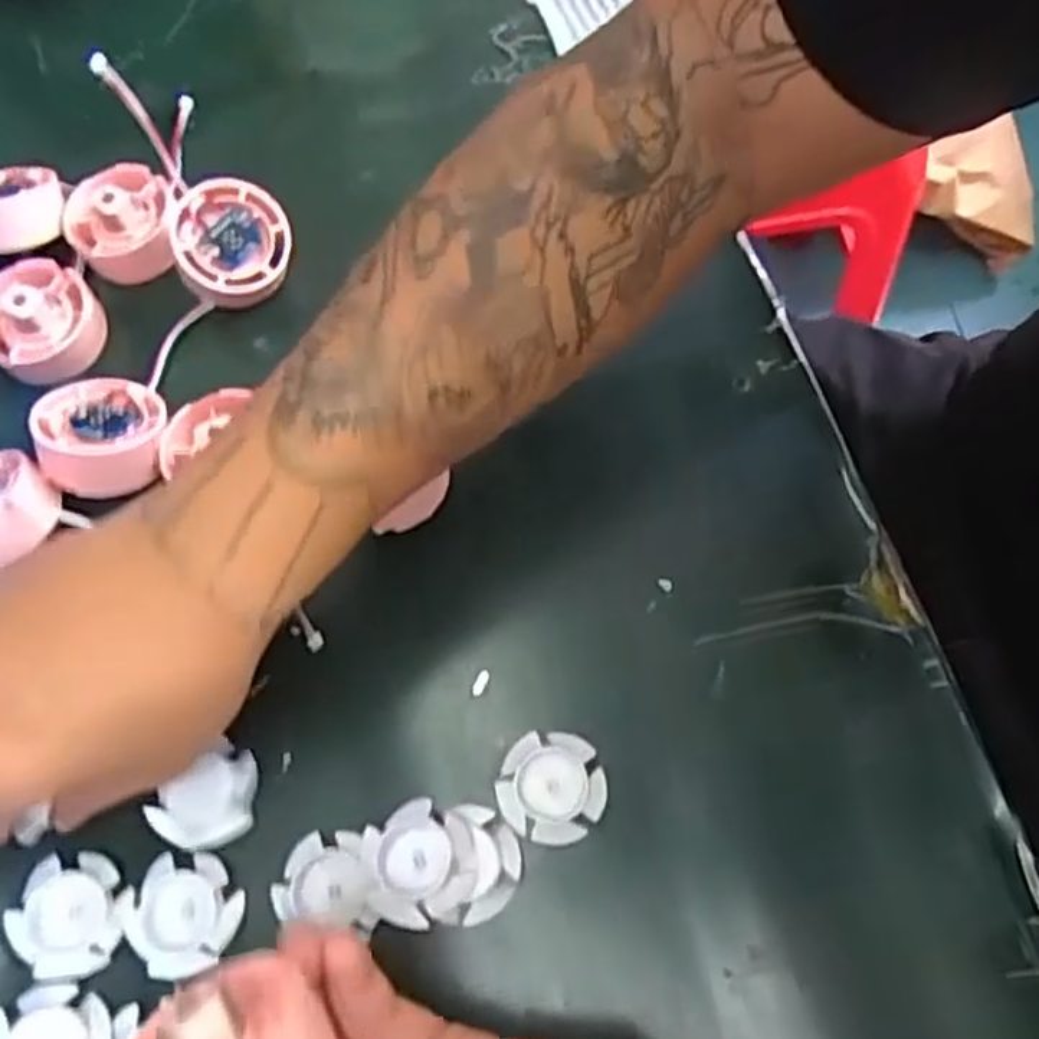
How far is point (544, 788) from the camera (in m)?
0.339
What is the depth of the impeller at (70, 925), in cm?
33.5
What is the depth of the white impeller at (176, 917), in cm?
33.5
